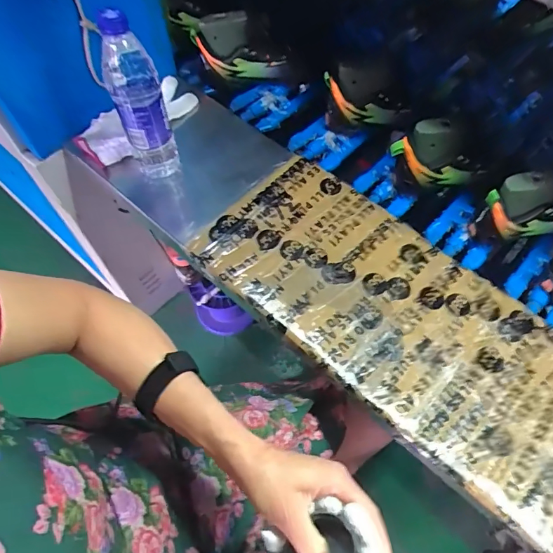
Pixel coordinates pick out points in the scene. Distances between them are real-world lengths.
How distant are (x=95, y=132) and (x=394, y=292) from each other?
19.96 inches

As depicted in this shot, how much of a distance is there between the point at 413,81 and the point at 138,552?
74.0cm

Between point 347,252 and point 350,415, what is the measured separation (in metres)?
0.238

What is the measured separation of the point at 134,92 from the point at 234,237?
22.5cm

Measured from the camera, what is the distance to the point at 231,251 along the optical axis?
1.981 feet

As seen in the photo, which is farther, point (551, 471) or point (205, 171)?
point (205, 171)

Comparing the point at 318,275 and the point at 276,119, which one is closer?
the point at 318,275

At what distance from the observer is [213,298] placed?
117.7 centimetres

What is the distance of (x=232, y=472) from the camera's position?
36.5 centimetres

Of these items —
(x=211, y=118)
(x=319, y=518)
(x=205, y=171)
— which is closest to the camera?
(x=319, y=518)

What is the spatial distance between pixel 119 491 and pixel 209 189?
436mm

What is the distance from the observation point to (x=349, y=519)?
1.128ft

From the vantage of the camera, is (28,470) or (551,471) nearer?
(28,470)

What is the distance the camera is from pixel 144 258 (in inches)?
42.26

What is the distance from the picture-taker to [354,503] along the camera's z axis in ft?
1.151

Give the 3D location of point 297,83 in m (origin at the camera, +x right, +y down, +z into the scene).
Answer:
(0.040, -0.363, 0.825)

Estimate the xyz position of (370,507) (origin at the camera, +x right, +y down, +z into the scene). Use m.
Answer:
(0.078, 0.191, 0.353)

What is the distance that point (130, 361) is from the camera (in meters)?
0.417

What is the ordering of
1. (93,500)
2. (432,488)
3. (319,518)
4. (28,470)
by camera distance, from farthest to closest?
1. (432,488)
2. (319,518)
3. (93,500)
4. (28,470)

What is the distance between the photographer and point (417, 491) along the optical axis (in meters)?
1.174

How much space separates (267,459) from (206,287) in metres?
0.845

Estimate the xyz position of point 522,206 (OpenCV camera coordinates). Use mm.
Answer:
(332, -94, 576)

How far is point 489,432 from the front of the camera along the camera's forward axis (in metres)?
0.486
